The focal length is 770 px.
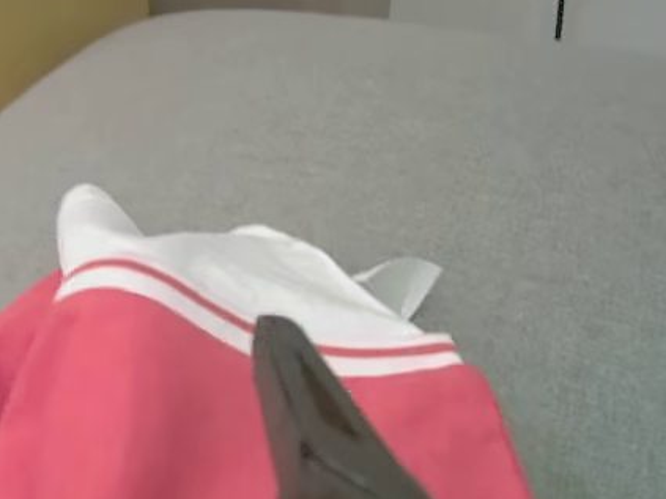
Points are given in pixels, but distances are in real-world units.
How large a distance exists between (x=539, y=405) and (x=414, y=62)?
27.1cm

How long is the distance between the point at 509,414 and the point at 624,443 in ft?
0.115

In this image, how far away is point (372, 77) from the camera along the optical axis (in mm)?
478

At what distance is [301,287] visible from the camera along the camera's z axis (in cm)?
22.3

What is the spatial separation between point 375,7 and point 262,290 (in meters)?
0.758

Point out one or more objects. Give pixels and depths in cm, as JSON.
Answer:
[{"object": "grey sofa seat", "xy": [510, 158], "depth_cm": 41.1}]

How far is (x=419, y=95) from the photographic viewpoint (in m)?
0.463

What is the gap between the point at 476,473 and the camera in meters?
0.183

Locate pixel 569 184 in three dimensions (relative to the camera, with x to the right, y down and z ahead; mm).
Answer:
(103, -29, 397)

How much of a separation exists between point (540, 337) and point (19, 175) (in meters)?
0.258

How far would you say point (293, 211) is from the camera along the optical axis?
36.0 centimetres

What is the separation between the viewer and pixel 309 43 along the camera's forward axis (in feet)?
1.697

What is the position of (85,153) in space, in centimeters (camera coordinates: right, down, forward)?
(-12.9, -5.3, 39.8)

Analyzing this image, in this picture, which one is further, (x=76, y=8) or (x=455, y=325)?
(x=76, y=8)

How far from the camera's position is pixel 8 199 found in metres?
0.364

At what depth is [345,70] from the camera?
0.484 m

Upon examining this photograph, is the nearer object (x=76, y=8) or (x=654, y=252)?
(x=654, y=252)
